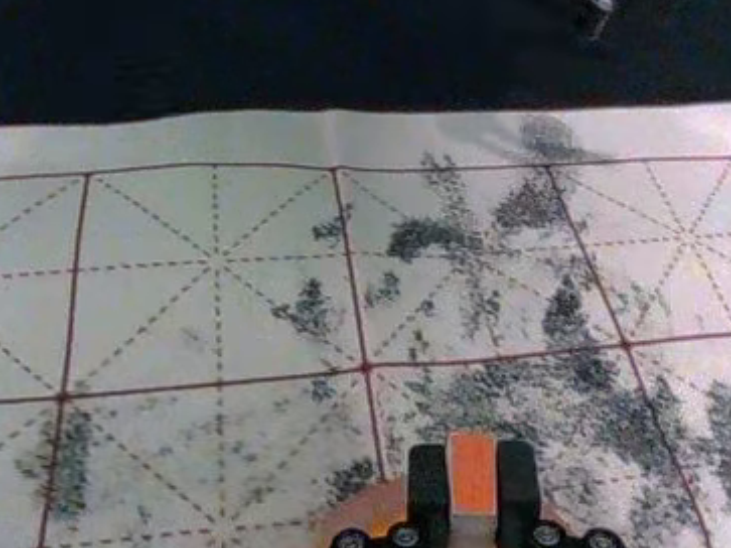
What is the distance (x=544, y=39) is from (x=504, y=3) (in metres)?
0.039

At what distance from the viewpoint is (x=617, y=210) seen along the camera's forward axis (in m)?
0.339

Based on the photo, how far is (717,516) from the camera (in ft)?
0.825

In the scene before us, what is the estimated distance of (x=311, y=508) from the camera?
0.815ft

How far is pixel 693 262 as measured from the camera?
322 millimetres

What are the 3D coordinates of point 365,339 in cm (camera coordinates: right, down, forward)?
(0.1, 2.3, 28.7)

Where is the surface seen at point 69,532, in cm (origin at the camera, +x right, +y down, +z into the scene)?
(-8.4, 7.4, 24.0)

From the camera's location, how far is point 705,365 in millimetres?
289

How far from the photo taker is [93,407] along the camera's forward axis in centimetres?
26.6

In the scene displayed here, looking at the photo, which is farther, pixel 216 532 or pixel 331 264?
pixel 331 264

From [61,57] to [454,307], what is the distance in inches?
8.81

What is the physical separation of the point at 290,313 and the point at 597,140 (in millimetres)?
175

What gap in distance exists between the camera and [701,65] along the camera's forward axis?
41.6cm

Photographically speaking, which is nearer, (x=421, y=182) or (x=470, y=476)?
(x=470, y=476)

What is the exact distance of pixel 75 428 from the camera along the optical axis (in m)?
0.260

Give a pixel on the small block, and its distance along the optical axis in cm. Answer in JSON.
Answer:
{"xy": [472, 480], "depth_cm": 15.8}

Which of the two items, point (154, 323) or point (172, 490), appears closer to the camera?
point (172, 490)

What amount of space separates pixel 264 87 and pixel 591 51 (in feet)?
0.586
